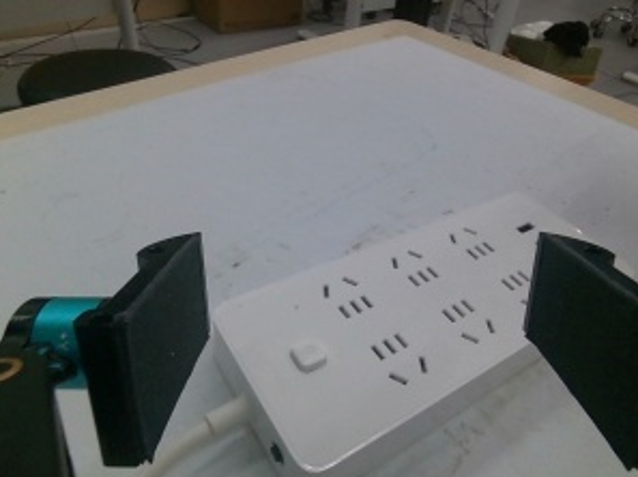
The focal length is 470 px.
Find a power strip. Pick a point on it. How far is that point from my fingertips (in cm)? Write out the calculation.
Where the fingertips would meet: at (366, 288), depth ≈ 11.4 cm
Power strip: at (361, 349), depth ≈ 19.8 cm
Ahead = object depth − fingertip depth = 19.8 − 11.4 = 8.4 cm
Right of the fingertips ≈ 0.5 cm
Down from the fingertips ≈ 3.1 cm
Total distance = √(ahead² + right² + down²) = √(8.4² + 0.5² + 3.1²) = 9.0 cm
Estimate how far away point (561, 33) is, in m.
2.09
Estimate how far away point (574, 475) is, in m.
0.20
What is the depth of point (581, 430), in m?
0.21
